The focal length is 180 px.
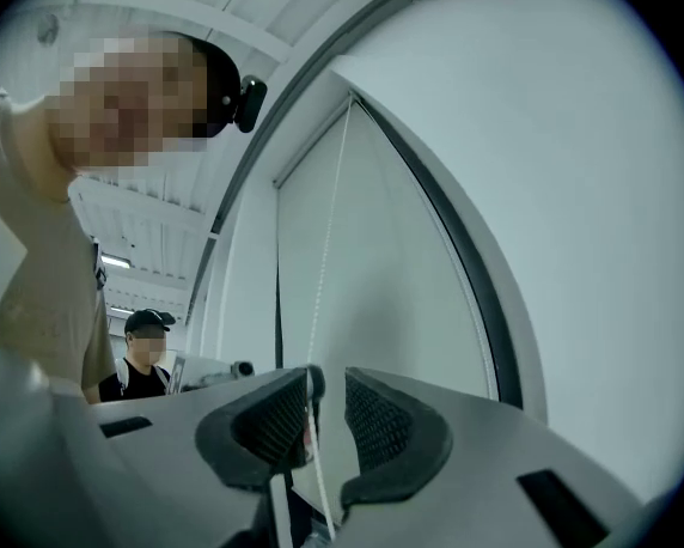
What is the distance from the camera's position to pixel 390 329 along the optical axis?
0.376 meters

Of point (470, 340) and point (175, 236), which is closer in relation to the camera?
point (470, 340)

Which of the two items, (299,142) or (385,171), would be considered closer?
(385,171)

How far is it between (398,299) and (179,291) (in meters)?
3.867

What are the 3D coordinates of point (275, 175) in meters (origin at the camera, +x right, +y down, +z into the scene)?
(-0.458, -0.706, 1.148)

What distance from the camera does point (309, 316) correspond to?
1.922 feet

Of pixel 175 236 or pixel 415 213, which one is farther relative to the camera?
pixel 175 236

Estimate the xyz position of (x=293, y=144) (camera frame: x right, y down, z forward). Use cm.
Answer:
(-29.1, -82.7, 98.8)

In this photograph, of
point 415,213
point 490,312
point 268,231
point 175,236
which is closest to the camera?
point 490,312

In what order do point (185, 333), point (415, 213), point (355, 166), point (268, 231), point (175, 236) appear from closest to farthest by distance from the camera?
point (415, 213)
point (355, 166)
point (268, 231)
point (175, 236)
point (185, 333)

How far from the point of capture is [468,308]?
296mm

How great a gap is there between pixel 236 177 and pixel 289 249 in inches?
40.64

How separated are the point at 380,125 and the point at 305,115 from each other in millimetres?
560

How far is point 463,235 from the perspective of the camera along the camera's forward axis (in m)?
0.338

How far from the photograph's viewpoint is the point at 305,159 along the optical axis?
1.009 m

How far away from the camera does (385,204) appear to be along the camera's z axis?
0.496 meters

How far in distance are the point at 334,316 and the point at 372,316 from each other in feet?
0.425

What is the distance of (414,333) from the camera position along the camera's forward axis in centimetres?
34.2

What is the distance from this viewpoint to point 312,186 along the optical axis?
835 millimetres

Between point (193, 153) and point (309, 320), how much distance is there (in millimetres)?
1648

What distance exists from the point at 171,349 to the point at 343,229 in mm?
5898

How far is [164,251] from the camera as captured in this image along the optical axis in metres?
1.824

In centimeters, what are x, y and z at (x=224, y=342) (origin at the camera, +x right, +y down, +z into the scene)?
(-45.1, 26.5, 58.6)
